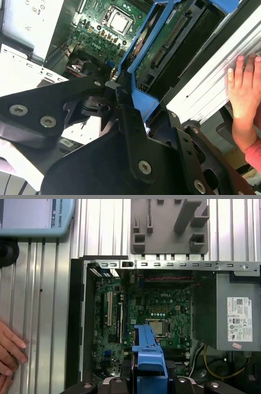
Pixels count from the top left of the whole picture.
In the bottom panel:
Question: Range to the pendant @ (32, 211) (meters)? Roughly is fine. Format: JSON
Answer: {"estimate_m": 0.49}

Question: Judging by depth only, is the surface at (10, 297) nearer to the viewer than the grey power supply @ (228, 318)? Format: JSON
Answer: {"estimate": false}

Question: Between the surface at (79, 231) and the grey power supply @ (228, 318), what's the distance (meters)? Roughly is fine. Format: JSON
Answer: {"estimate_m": 0.43}

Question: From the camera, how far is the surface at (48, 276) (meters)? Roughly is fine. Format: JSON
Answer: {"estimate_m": 0.51}

